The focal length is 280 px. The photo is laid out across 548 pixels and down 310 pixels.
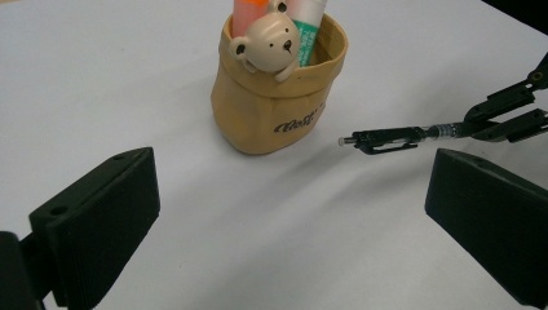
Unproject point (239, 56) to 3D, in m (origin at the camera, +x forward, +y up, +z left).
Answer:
(0.132, 0.047, 0.016)

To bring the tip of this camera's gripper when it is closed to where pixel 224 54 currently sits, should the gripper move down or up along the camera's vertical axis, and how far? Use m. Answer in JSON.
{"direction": "up", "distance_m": 0.065}

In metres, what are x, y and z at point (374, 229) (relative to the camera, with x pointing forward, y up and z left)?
(0.189, -0.050, -0.068)

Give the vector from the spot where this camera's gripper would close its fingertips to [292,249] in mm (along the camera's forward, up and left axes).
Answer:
(60, -51, -2)

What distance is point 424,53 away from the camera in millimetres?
314

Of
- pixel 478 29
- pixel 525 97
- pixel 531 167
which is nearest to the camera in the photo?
pixel 525 97

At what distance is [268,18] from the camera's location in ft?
0.427

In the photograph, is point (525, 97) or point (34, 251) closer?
point (34, 251)

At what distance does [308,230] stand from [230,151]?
3.11 inches

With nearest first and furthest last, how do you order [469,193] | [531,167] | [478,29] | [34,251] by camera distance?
[34,251]
[469,193]
[531,167]
[478,29]

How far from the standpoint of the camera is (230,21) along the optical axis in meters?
0.165

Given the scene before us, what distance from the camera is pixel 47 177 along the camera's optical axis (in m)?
0.178

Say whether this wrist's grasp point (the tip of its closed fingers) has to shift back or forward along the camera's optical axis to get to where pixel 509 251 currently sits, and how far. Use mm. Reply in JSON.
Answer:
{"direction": "back", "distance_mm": 45}

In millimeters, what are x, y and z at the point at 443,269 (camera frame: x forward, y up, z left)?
(180, -74, -110)

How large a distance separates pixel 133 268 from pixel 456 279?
19.7cm

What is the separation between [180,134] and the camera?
0.688ft

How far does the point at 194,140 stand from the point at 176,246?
78mm

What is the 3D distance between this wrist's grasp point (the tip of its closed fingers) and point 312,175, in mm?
94

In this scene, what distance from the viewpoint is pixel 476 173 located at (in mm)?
76

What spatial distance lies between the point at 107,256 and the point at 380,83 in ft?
0.887

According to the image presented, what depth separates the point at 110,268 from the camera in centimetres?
6.6

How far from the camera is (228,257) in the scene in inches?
6.55

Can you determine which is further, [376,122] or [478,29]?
[478,29]

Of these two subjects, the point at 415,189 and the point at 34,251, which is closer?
the point at 34,251

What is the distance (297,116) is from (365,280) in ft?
0.359

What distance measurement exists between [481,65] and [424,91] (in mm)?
103

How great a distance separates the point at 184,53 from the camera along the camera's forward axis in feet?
0.852
